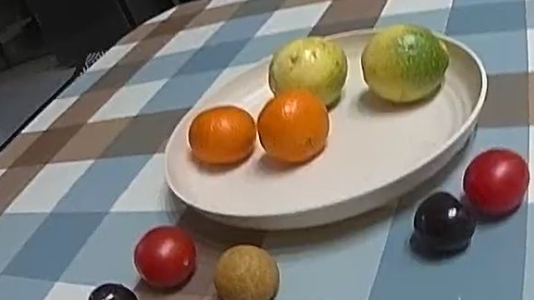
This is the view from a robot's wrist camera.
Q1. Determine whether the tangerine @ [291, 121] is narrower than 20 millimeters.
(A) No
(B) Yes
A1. (A)

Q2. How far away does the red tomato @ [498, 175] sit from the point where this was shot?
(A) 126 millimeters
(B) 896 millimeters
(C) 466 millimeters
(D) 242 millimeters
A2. (D)

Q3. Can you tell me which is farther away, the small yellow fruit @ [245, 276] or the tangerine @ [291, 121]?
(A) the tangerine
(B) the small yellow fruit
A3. (A)

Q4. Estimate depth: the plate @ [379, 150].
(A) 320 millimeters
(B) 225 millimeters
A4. (A)

